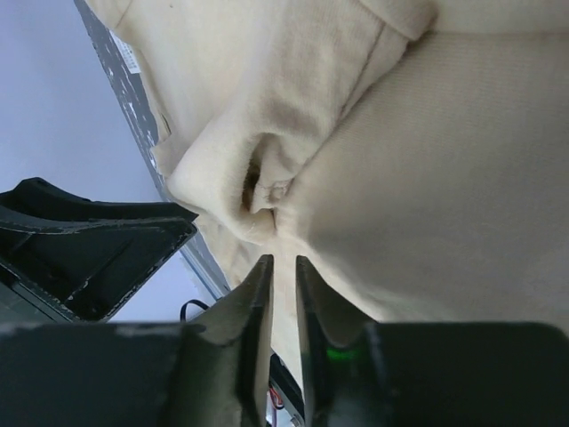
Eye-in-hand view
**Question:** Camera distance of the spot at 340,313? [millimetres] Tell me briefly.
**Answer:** That's 85 millimeters.

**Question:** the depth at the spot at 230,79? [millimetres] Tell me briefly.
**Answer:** Maybe 140 millimeters.

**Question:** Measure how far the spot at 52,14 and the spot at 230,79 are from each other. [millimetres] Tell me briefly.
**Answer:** They're about 390 millimeters apart.

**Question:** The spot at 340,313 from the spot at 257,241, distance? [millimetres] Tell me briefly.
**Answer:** I'd say 101 millimeters.

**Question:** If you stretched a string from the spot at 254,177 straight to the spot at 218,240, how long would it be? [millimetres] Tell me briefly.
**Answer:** My estimate is 160 millimeters.

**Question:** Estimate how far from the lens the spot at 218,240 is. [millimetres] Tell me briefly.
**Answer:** It's roughly 277 millimeters from the lens.

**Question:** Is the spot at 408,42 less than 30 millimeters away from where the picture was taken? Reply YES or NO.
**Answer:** NO.

